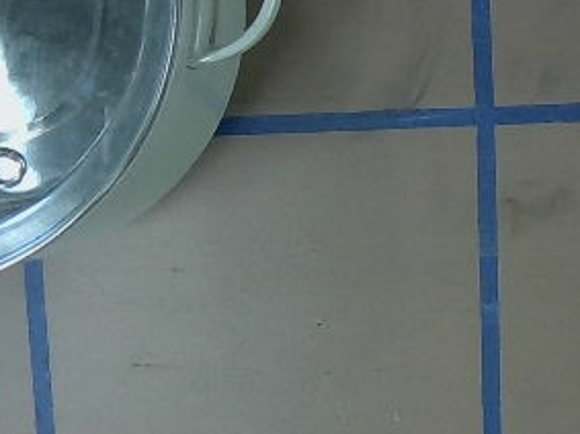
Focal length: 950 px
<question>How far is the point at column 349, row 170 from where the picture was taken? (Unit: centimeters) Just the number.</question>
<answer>50.4</answer>
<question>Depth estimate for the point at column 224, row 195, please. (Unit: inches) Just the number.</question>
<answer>20.3</answer>
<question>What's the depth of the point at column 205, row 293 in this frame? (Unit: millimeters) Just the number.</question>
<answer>526</answer>
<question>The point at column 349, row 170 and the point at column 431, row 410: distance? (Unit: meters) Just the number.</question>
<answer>0.139</answer>
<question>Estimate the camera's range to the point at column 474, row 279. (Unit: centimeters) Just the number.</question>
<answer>50.3</answer>
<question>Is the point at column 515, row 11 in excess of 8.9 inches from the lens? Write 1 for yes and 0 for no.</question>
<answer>1</answer>
